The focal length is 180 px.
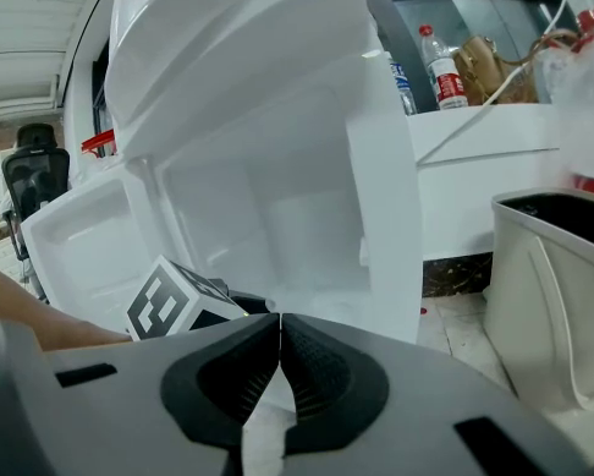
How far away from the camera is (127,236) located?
0.723 ft

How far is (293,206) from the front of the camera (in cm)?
32.2

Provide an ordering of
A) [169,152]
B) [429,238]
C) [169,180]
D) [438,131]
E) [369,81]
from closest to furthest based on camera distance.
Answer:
[369,81]
[169,152]
[169,180]
[438,131]
[429,238]

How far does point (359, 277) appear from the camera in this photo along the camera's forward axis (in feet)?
1.04

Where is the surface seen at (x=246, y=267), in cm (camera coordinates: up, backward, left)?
(-5.4, -33.0, 9.2)

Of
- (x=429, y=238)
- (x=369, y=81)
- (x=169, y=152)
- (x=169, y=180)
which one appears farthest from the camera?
(x=429, y=238)

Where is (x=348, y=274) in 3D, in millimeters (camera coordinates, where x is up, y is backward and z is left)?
(-66, -325, -93)

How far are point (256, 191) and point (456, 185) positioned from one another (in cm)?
37.5

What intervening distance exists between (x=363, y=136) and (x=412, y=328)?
15.3 centimetres

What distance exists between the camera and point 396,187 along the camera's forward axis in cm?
10.8

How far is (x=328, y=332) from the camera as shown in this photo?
8.4 centimetres

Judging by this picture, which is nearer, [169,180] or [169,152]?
[169,152]

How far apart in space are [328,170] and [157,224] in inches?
10.38

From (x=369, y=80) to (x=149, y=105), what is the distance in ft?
0.56

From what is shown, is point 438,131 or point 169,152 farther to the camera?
point 438,131

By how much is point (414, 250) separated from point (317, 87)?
0.423 feet

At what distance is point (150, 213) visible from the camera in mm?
208

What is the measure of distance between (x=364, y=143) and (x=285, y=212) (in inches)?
9.32

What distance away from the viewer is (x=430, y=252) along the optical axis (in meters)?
0.33

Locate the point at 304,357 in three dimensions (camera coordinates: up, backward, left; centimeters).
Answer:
(-6.0, -8.4, -0.4)

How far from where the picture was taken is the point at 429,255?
1.085 ft

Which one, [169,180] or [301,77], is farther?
[169,180]

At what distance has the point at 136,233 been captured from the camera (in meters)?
0.22
